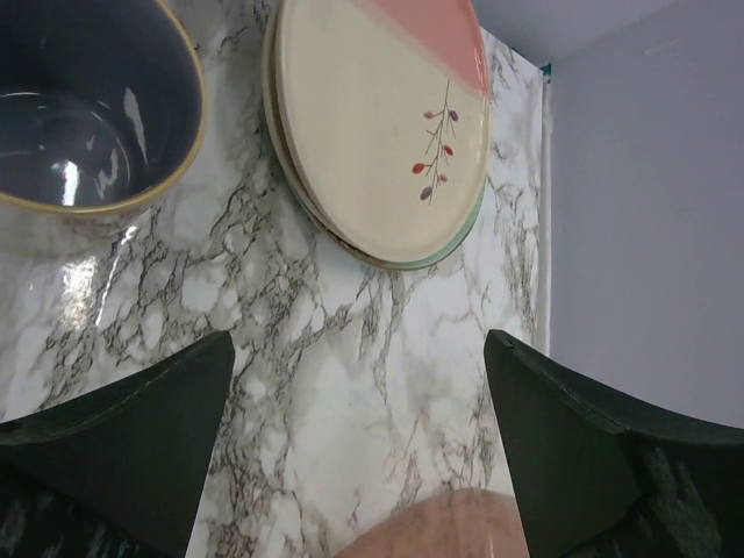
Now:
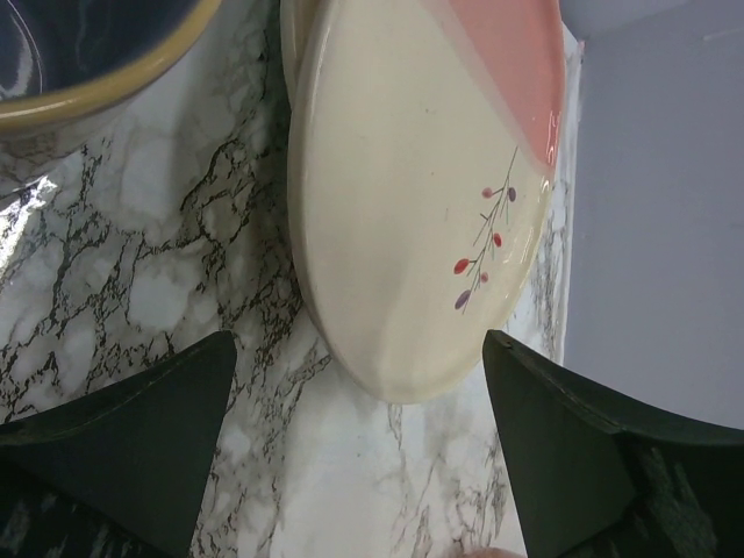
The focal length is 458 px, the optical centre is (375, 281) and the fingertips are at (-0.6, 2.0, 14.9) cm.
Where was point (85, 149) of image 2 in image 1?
[152, 206]
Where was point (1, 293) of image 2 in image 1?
[110, 291]
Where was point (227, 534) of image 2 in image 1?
[253, 449]
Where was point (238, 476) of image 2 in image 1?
[259, 410]
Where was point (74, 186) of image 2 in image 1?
[147, 226]
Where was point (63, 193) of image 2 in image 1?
[141, 231]
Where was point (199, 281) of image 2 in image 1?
[224, 280]
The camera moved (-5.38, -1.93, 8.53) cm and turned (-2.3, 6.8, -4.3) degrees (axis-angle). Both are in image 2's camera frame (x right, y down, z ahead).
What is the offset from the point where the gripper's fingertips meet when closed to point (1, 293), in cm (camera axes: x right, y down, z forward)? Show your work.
Same point in image 1: (110, 291)
Lens distortion: small
Without the rotation = (110, 291) rotated by (2.3, -6.8, 4.3) degrees = (32, 249)
Disparity in y = 249 − 293 = -44 px
Pixels from centre = 249 − 281 = -32 px
Depth = (focal length × move down − pixels from centre × move ahead) / disparity = (458 × (-1.93) − (-32) × 8.53) / (-44) = (-883.94 − (-272.96)) / (-44) = -610.98 / (-44) = 13.9 cm
Right of the camera ≈ -11.5 cm
Down from the camera ≈ 0.4 cm
Offset = (right, down, depth) − fingertips = (-11.5, 0.4, 13.9) − (-0.6, 2.0, 14.9) = (-10.9, -1.6, -1.0) cm
Would the fingertips close on that exact spot? no
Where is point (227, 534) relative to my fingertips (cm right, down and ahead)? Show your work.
Same point in image 1: (253, 449)
Lens distortion: small
Without the rotation = (253, 449) rotated by (2.3, -6.8, 4.3) degrees = (183, 423)
Disparity in y = 423 − 534 = -111 px
Pixels from centre = 423 − 281 = 142 px
Depth = (focal length × move down − pixels from centre × move ahead) / disparity = (458 × (-1.93) − 142 × 8.53) / (-111) = (-883.94 − 1211.26) / (-111) = -2095.2 / (-111) = 18.9 cm
Right of the camera = (x − centre x) × depth / focal length = (227 − 375) × 18.9 / 458 = -6.1 cm
Down from the camera = (y − centre y) × depth / focal length = (534 − 281) × 18.9 / 458 = 10.4 cm
Offset = (right, down, depth) − fingertips = (-6.1, 10.4, 18.9) − (-0.6, 2.0, 14.9) = (-5.5, 8.4, 4.0) cm
Would the fingertips close on that exact spot? no
